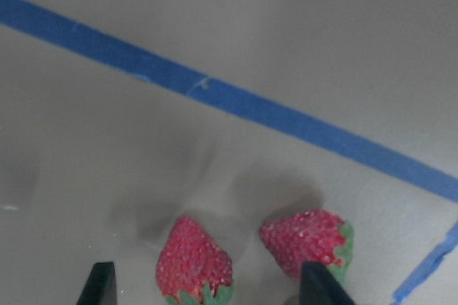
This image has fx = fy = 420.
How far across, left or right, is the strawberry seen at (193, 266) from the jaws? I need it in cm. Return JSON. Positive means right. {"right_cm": -0.5}
